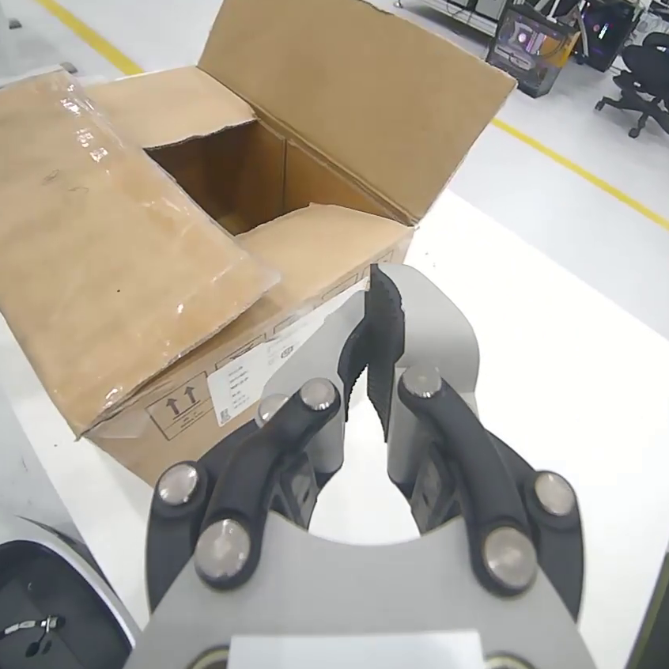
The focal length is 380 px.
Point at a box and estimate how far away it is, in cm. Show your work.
Location: (158, 231)
Endpoints: (7, 320), (476, 60)
Apparent size = sqrt((476 - 7)^2 + (320 - 60)^2) = 536 px
Physical size: about 32.7 cm
Depth = focal length * physical size / apparent size = 380 * 32.7 / 536 = 23.2 cm
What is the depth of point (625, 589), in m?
0.304
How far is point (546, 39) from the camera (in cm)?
234.2
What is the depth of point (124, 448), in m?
0.203
